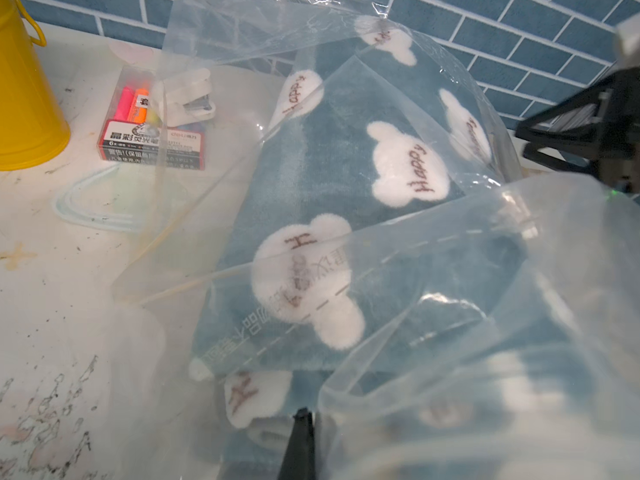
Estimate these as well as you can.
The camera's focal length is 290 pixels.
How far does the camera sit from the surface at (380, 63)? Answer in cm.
23.1 centimeters
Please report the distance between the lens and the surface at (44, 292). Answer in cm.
21.3 centimeters
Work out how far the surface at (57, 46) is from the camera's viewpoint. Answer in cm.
36.5 centimeters
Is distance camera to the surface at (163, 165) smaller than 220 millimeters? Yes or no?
no
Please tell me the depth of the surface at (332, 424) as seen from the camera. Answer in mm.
83 millimeters
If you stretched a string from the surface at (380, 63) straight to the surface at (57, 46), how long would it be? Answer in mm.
409 millimeters
